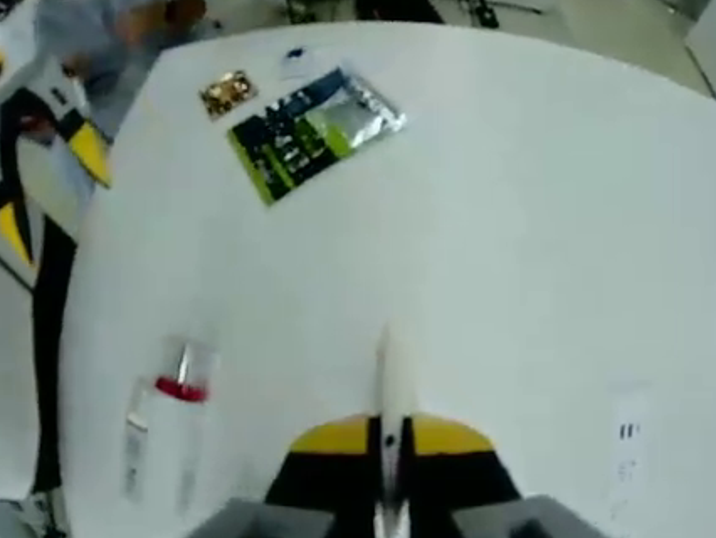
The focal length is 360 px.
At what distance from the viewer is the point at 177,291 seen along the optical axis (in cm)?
29.8

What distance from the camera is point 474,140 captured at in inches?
12.37

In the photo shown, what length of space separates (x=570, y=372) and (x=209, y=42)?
1.950 feet

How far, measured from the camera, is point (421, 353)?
26.5 centimetres

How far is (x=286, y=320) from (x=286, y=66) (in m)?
0.295

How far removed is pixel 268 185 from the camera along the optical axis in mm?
317

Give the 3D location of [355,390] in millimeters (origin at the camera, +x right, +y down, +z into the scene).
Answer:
(-3, 94, 262)

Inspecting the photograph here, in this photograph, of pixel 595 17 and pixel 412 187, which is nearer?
pixel 412 187

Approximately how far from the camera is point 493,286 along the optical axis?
0.274m

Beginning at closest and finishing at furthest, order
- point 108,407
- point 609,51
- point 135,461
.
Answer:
point 135,461
point 108,407
point 609,51

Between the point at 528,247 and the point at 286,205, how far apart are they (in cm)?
21.8

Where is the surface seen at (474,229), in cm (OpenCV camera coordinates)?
(10.0, -3.4, 28.9)

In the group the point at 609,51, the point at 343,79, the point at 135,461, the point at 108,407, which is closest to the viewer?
the point at 135,461

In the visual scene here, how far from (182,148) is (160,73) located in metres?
0.181

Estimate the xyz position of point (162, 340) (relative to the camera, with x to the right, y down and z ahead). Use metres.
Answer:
(-0.183, 0.066, 0.286)

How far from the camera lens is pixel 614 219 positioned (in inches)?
10.98

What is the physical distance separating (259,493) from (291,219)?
0.788 feet

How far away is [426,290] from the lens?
0.914 ft

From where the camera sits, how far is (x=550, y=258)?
27.6 cm

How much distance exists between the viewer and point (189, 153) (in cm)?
34.1

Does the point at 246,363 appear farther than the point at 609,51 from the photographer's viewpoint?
No

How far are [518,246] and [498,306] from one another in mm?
58
